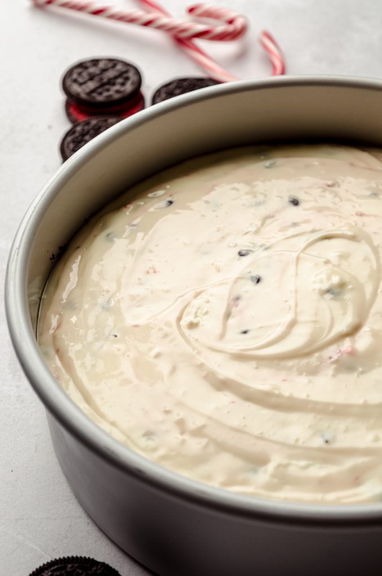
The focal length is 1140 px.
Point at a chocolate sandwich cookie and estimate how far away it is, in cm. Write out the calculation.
Location: (111, 111)
Edges: (66, 113), (144, 105)
Size in pixels = √((144 − 66)² + (113 − 105)²) = 78 px
True size ≈ 4.4 cm
Distance = focal length × true size ÷ size in pixels = 1140 × 4.4 ÷ 78 = 64.3 cm
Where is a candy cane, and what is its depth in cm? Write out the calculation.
Location: (272, 53)
Edges: (263, 30), (281, 73)
Size in pixels = √((281 − 263)² + (73 − 30)²) = 47 px
True size ≈ 2.8 cm
Distance = focal length × true size ÷ size in pixels = 1140 × 2.8 ÷ 47 = 67.9 cm
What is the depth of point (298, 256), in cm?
51.6
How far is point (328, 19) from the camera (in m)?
0.71
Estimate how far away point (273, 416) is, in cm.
46.9
